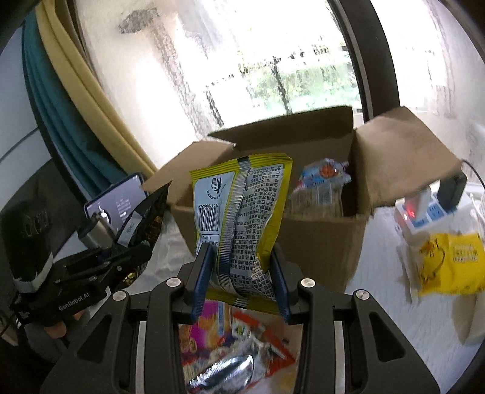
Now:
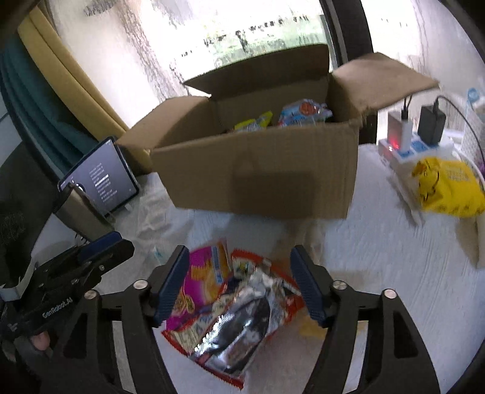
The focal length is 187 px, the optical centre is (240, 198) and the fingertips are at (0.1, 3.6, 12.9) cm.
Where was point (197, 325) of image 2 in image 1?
[195, 365]
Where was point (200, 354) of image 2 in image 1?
[193, 387]
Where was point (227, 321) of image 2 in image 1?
[218, 368]
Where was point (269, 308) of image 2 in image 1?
[254, 365]
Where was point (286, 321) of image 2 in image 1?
[267, 376]
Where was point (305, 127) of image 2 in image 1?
[315, 213]
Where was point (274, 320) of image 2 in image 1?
[256, 374]
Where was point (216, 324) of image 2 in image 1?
[209, 368]
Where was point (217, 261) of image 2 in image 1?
[222, 316]
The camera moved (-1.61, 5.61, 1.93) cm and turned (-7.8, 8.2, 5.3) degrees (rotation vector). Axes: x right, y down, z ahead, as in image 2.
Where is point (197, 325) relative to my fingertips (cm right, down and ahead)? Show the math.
Match in image 1: (195, 365)
Lens distortion: too large to triangulate
Depth by eye ≈ 14.2 cm
Right of the camera ≈ -4.0 cm
Down from the camera ≈ 12.0 cm
From the fingertips = (right, down, depth) − fingertips = (-4.0, 12.0, 14.2) − (0.1, 3.6, 12.9) = (-4.1, 8.4, 1.3) cm
Would the fingertips close on that exact spot? no
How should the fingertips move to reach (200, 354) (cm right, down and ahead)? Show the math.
Match in image 1: (193, 387)
Lens distortion: too large to triangulate
Depth by eye ≈ 12.4 cm
Right of the camera ≈ -3.6 cm
Down from the camera ≈ 14.4 cm
From the fingertips = (right, down, depth) − fingertips = (-3.6, 14.4, 12.4) − (0.1, 3.6, 12.9) = (-3.7, 10.8, -0.5) cm
Would the fingertips close on that exact spot? no
